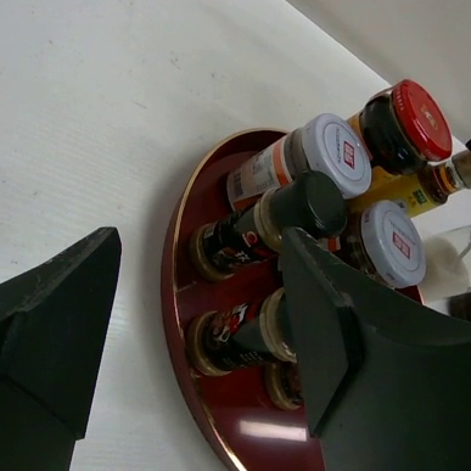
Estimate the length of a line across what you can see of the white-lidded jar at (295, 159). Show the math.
Actual size ≈ 9.1 cm
Opposite edges: (241, 166), (367, 152)
Size in the image = sqrt((367 - 241)^2 + (166 - 152)^2) = 127 px
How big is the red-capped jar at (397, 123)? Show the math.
Actual size ≈ 6.3 cm
Opposite edges: (386, 90), (415, 171)
Size in the image = sqrt((415 - 386)^2 + (171 - 90)^2) = 86 px
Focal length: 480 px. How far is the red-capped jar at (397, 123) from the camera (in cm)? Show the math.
Depth = focal length * actual size / size in the image = 480 * 6.3 / 86 = 35.2 cm
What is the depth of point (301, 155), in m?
0.313
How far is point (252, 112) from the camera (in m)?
0.445
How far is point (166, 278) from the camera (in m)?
0.292
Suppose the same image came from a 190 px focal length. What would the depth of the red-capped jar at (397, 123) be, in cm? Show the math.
Depth = focal length * actual size / size in the image = 190 * 6.3 / 86 = 13.9 cm
